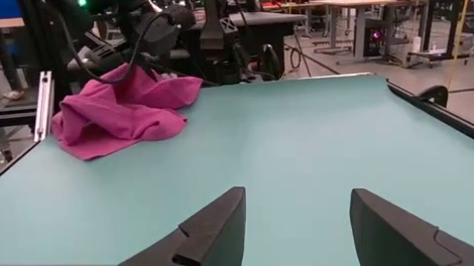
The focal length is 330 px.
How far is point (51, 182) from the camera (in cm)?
44.4
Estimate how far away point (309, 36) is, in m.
4.779
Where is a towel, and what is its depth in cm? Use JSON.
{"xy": [122, 105], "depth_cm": 60.1}
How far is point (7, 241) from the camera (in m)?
0.340
